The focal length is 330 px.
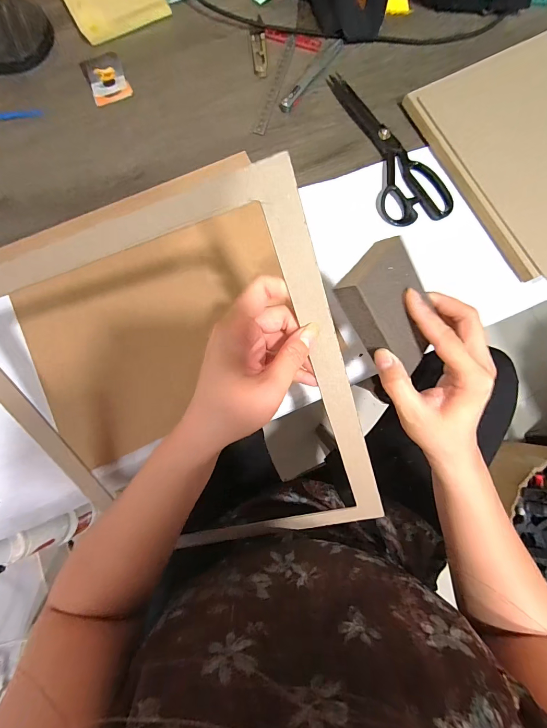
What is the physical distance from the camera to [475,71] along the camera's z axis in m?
0.431

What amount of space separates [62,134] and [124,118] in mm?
83

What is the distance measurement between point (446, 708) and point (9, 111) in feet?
2.463

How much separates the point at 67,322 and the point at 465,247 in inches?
21.94

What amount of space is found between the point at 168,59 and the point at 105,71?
8.8 cm

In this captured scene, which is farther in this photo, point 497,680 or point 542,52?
point 542,52

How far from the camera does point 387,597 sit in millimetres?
273

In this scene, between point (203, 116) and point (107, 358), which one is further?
point (203, 116)

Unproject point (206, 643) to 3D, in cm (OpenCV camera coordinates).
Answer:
(-4.6, 19.2, 22.8)

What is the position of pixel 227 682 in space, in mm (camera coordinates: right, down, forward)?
(-29, 198, 206)

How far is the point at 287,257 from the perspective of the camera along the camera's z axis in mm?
224

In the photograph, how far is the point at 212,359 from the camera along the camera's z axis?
0.734 ft

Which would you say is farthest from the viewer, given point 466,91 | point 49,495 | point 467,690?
point 466,91

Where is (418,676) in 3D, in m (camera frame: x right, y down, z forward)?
(0.096, 0.205, 0.218)

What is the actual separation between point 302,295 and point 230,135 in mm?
329

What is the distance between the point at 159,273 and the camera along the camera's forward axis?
1.332 ft

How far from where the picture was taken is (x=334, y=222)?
1.524 ft

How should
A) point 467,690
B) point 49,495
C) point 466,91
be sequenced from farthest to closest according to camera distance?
point 466,91, point 49,495, point 467,690

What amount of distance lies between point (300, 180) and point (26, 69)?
1.312 feet

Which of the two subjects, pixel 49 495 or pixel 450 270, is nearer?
pixel 49 495

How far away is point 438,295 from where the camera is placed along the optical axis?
0.932 feet

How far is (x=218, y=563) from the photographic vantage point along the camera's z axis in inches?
12.51

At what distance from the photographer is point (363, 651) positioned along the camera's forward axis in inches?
9.06
